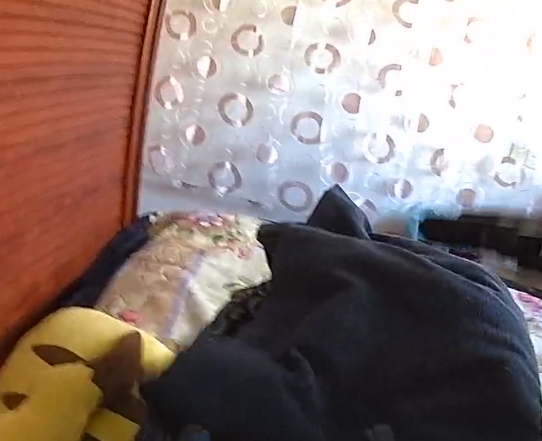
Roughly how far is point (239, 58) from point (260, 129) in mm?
336

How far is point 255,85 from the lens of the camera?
6.434ft

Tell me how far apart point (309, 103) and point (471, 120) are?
0.723 meters

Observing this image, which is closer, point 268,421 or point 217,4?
point 268,421

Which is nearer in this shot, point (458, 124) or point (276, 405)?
point (276, 405)

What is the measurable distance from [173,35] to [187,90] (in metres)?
0.272

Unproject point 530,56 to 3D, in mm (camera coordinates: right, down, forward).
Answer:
(1143, -814, 1746)

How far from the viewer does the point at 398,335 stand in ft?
0.653

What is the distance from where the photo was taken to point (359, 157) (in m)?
2.002

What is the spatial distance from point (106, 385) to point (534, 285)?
7.297ft

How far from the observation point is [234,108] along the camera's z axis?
200.0 centimetres

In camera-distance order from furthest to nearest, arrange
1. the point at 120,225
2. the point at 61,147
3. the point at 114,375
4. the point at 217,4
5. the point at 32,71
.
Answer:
the point at 217,4
the point at 120,225
the point at 61,147
the point at 32,71
the point at 114,375

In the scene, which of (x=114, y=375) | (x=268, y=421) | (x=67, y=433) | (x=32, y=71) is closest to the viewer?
(x=268, y=421)

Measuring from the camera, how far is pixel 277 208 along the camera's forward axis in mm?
2106

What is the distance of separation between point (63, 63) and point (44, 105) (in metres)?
0.086

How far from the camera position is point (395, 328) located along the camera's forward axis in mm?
203

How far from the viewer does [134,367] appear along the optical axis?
40.2 cm

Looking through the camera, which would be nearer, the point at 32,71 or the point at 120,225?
the point at 32,71

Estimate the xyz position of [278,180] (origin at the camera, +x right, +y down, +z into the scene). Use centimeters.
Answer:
(3.2, -18.5, 207.1)

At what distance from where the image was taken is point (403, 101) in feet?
6.254

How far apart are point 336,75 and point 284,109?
0.906 ft

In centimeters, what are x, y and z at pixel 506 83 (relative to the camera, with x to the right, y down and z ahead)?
(103.4, -67.3, 180.4)

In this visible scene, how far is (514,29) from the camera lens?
173.0cm
